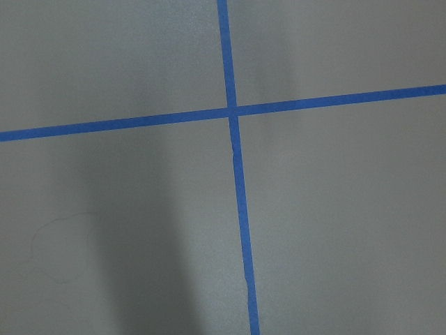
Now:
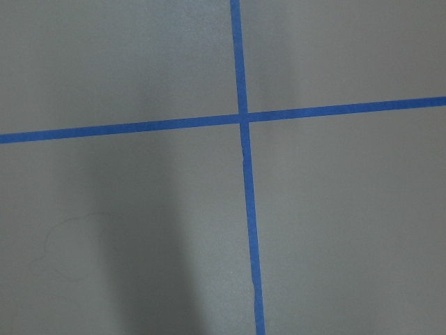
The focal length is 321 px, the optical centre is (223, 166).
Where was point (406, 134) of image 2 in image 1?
[401, 124]
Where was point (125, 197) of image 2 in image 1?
[113, 196]
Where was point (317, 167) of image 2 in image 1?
[310, 160]
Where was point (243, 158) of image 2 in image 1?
[233, 153]
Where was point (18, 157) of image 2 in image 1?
[3, 157]
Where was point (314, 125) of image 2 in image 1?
[306, 118]
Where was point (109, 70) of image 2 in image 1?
[93, 65]
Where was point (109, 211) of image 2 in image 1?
[97, 210]
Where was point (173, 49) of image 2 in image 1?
[158, 42]
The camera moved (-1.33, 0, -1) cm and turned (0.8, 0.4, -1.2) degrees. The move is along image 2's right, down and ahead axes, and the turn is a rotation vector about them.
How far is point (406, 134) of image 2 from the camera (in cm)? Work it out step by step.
In image 1: (401, 124)
Lens distortion: small
Corrected for the turn = (401, 124) rotated by (-0.8, -0.4, 1.2) degrees = (399, 132)
Parallax in x = 399 - 406 = -7 px, too small to triangulate
Depth ≈ 35.3 cm
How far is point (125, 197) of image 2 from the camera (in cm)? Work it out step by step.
In image 1: (113, 196)
Lens distortion: small
Corrected for the turn = (113, 196) rotated by (-0.8, -0.4, 1.2) degrees = (110, 198)
Parallax in x = 110 - 125 = -15 px
Pixels from centre = 110 - 223 = -113 px
Depth = (focal length * move right - pixels from centre * move ahead) / parallax = (321 * (-1.33) - (-113) * (-1)) / (-15) = (-426.93 - 113) / (-15) = -539.93 / (-15) = 36.0 cm
